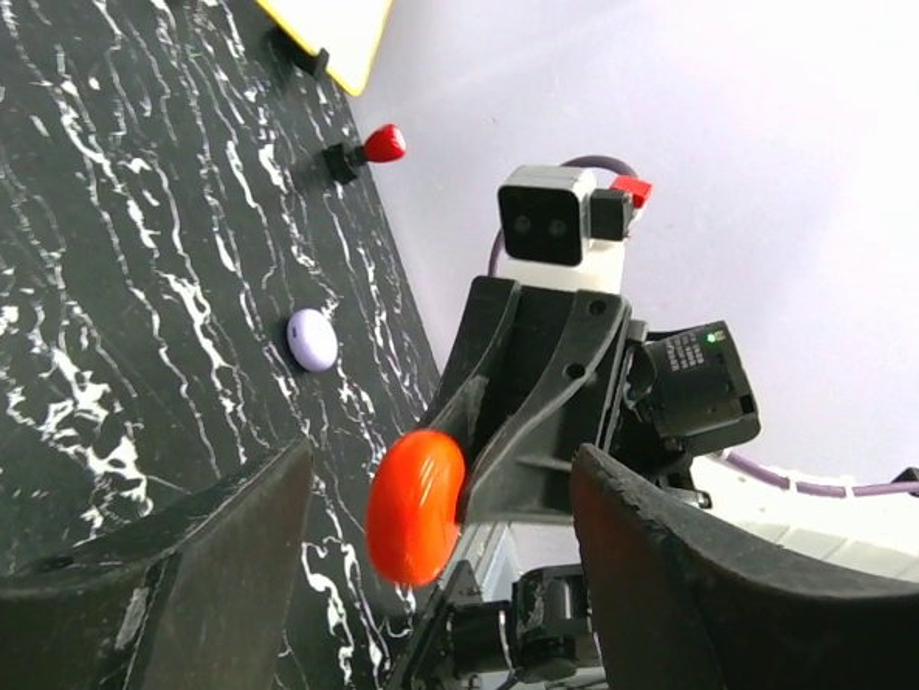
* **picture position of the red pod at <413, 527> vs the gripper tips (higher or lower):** Lower.
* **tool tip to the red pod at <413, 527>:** 1.7 inches.
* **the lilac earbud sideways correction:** Left: 3.9 inches.
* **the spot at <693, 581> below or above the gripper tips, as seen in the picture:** Below.
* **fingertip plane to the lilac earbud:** 9.3 inches.
